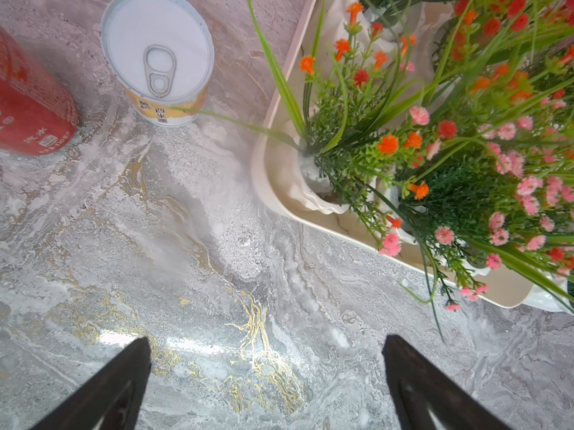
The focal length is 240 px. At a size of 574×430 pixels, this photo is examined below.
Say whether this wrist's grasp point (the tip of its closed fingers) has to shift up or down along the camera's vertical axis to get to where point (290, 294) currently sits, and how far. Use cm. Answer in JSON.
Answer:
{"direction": "down", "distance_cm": 3.6}

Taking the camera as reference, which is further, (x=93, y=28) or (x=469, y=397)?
(x=93, y=28)

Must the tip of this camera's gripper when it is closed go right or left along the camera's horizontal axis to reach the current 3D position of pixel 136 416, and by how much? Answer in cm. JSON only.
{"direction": "left", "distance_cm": 4.6}

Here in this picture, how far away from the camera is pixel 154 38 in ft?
0.53

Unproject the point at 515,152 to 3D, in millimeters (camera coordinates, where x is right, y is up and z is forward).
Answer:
(135, 35, 155)

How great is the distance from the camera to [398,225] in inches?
6.25

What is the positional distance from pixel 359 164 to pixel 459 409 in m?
0.11

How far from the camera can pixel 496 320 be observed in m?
0.41

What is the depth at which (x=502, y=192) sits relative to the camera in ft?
0.54

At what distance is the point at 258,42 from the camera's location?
0.25 m

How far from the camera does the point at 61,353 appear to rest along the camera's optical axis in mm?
197

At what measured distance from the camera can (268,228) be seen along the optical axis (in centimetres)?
26.4

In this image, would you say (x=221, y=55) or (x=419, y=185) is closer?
(x=419, y=185)

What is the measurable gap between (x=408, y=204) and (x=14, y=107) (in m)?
0.28

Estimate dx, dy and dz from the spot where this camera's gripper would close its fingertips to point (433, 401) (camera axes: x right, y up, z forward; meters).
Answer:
(0.049, -0.001, -0.022)

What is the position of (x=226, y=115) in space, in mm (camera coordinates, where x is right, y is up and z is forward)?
(-63, 95, 241)

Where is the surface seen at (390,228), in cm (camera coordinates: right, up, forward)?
(6.4, -0.8, 15.8)

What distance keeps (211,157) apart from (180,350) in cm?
18.4

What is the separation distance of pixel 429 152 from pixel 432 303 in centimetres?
28.6

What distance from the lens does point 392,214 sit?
0.16 metres

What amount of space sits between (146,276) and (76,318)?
0.210 ft

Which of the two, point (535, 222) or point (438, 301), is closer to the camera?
point (535, 222)

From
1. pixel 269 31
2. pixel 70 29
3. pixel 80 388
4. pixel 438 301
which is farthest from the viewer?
pixel 438 301

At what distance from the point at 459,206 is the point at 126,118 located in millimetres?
281

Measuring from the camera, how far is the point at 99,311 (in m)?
0.21

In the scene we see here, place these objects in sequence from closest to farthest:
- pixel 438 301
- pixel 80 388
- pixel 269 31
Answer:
pixel 80 388
pixel 269 31
pixel 438 301

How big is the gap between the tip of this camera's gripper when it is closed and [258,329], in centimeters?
18.5
